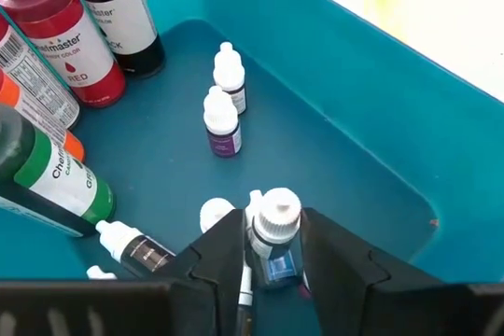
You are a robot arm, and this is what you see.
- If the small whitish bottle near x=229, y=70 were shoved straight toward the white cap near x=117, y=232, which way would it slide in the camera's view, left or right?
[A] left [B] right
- A
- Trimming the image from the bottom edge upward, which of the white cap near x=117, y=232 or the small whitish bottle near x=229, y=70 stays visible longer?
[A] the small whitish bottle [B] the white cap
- A
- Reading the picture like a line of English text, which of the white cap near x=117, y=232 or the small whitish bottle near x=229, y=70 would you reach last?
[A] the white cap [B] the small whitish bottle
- B
